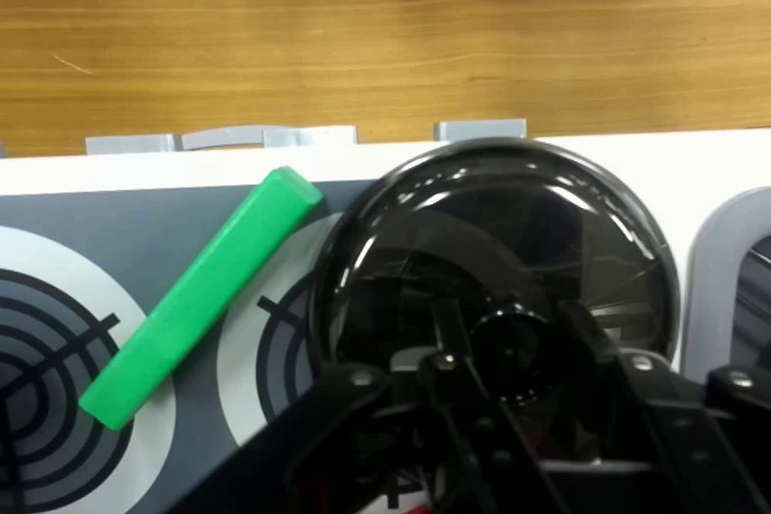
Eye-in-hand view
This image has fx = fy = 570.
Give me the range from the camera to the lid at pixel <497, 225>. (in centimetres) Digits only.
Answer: 17.6
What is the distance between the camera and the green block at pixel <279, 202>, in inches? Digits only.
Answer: 6.4
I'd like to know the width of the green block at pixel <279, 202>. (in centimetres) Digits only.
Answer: 1.6
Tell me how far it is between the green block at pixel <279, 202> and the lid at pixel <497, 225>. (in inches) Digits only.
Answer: 2.6
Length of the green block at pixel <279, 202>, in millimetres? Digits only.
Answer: 94
